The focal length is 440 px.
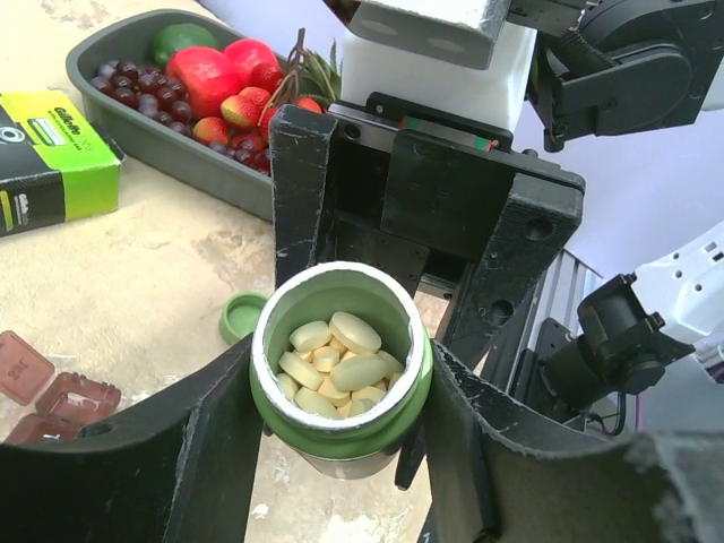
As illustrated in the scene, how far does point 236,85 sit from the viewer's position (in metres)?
0.487

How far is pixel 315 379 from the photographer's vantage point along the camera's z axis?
0.121 metres

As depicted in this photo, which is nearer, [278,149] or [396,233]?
[278,149]

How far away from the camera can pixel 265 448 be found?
31.6 cm

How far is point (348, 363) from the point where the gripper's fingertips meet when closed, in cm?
2.5

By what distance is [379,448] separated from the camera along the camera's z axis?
10.4 centimetres

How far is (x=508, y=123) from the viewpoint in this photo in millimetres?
139

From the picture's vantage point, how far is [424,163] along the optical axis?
143 millimetres

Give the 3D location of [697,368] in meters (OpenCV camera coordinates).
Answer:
(0.488, 0.138, 0.648)

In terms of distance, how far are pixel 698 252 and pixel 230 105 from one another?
446mm

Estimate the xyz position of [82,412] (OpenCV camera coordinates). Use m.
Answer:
(-0.171, 0.082, 0.259)

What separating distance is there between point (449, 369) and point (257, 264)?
338mm

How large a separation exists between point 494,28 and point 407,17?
20 millimetres

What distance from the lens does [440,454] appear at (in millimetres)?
107

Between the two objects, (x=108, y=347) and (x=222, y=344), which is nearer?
(x=108, y=347)

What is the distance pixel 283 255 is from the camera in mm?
163

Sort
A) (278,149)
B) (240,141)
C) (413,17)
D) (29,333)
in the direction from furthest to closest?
(240,141) > (29,333) > (278,149) > (413,17)

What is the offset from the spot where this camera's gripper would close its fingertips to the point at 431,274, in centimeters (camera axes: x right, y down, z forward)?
(3.7, -2.5, 5.5)

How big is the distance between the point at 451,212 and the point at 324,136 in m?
0.051

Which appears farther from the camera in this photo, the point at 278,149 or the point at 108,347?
the point at 108,347

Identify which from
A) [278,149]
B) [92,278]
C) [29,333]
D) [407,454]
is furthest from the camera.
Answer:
[92,278]

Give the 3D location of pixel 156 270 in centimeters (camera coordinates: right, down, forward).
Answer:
(-17.8, -0.3, 36.8)

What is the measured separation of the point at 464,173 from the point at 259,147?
0.383 meters

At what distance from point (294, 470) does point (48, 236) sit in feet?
0.866

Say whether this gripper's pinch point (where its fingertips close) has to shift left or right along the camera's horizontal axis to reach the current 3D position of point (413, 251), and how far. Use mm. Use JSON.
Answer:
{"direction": "right", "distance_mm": 26}

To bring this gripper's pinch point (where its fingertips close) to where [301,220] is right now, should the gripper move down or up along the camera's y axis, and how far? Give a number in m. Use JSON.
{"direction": "up", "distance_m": 0.044}

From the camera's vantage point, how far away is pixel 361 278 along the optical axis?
0.117m
